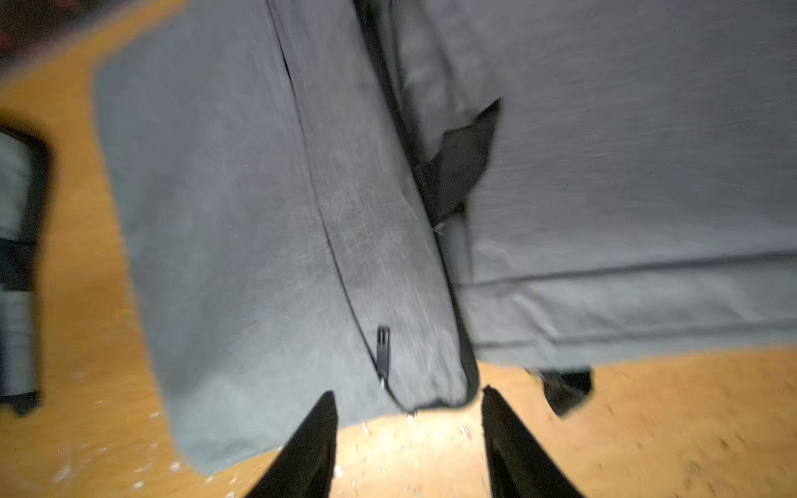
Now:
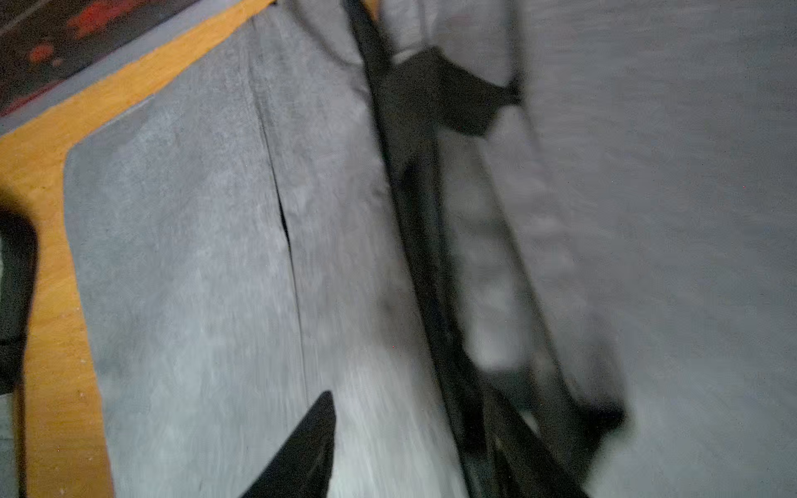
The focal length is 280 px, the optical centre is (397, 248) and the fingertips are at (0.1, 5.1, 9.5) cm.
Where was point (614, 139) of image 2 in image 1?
out of view
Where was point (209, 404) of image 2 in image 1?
[230, 218]
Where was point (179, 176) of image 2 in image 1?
[200, 59]
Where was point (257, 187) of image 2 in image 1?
[264, 51]
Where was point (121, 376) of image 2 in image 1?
[149, 224]
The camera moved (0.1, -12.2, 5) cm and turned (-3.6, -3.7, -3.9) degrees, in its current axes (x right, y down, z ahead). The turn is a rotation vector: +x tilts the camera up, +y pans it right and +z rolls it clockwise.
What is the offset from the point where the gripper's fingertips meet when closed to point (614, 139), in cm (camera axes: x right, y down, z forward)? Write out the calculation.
In image 1: out of view, so can't triangulate
Estimated depth ≈ 9.6 cm
Right of the camera ≈ 7.5 cm
Down from the camera ≈ -3.5 cm
Offset = (right, down, depth) - fingertips = (7.5, -3.5, 9.6) - (0.1, 5.1, 9.5) = (7.4, -8.6, 0.1) cm
Between the fingers? no
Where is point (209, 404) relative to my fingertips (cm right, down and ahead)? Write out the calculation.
In image 1: (230, 218)
Lens distortion: small
With the camera's turn undone = (230, 218) rotated by (3.6, 3.7, 3.9) degrees = (255, 191)
Disparity in y = 191 - 404 = -213 px
Pixels from centre = 191 - 248 = -57 px
Depth = (focal length × move down - pixels from centre × move ahead) / disparity = (280 × (-12.2) - (-57) × 5) / (-213) = (-3416 - (-285)) / (-213) = -3131 / (-213) = 14.7 cm
Right of the camera ≈ -9.9 cm
Down from the camera ≈ 7.7 cm
Offset = (right, down, depth) - fingertips = (-9.9, 7.7, 14.7) - (0.1, 5.1, 9.5) = (-10.0, 2.6, 5.2) cm
Between the fingers? no
